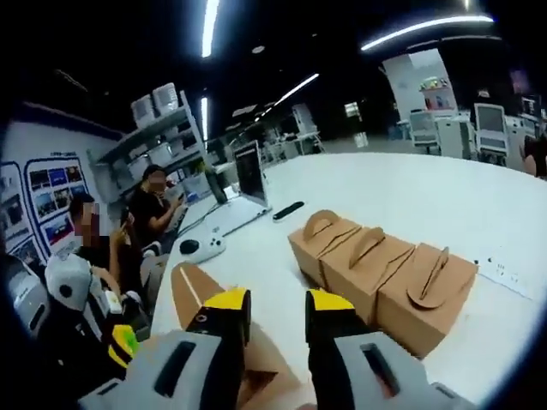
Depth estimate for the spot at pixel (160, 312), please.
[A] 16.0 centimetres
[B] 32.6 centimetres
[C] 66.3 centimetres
B
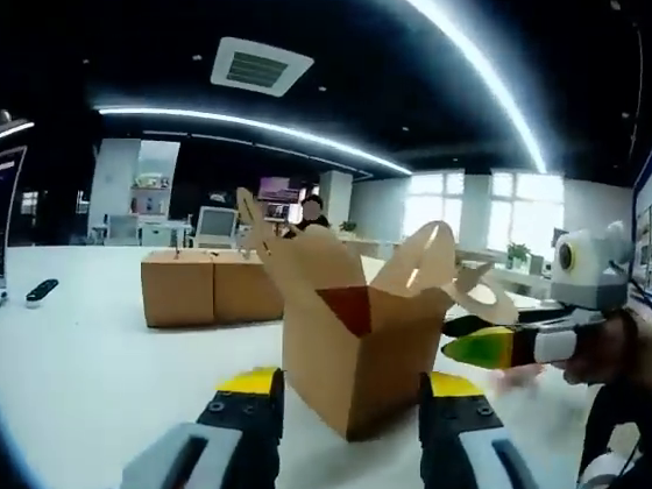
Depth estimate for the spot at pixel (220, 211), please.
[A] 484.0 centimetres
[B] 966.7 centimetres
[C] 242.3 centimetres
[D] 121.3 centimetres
C
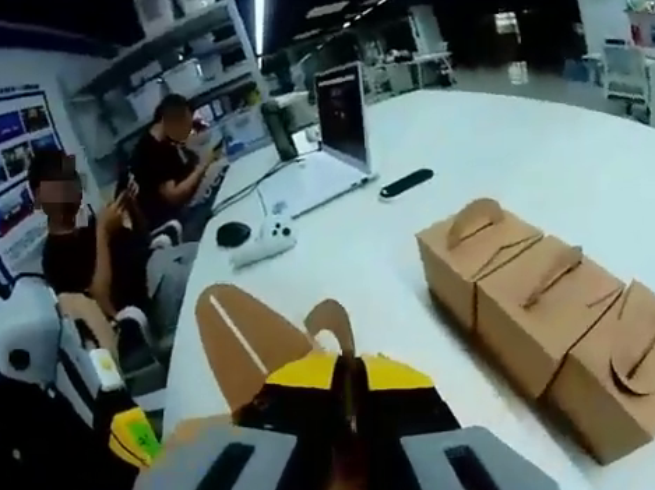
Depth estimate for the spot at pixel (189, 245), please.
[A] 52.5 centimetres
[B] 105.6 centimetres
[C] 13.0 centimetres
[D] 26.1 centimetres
B
